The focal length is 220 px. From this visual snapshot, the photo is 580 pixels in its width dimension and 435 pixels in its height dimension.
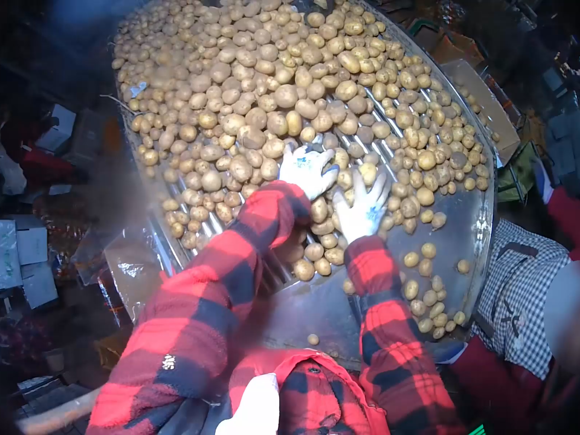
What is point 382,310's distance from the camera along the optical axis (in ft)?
1.03

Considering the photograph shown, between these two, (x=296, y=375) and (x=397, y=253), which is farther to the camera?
(x=397, y=253)

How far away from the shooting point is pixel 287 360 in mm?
222

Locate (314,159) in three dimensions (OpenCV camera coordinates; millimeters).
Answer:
(50, -118, 442)

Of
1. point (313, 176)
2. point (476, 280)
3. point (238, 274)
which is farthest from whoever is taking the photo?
point (476, 280)

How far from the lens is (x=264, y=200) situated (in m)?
0.35

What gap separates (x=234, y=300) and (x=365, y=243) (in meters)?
0.25

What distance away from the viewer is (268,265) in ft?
1.83

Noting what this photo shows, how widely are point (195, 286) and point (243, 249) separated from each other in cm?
8.6

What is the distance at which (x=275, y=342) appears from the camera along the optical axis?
532mm

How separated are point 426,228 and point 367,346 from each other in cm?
38.0

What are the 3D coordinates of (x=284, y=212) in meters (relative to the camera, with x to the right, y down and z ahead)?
(-0.009, -0.009, 0.355)

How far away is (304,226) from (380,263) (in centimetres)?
21.0

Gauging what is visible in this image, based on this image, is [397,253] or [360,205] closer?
[360,205]

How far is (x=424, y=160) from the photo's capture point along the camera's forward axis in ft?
1.55

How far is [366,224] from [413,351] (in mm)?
264

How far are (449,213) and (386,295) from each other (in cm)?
37.3

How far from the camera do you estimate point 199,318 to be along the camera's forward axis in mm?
198

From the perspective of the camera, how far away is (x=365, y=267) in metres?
0.37

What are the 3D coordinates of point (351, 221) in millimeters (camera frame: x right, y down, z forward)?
(123, 8, 438)

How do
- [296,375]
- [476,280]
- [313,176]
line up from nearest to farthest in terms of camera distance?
[296,375], [313,176], [476,280]

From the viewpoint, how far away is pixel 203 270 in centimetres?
24.7

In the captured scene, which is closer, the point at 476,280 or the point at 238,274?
the point at 238,274
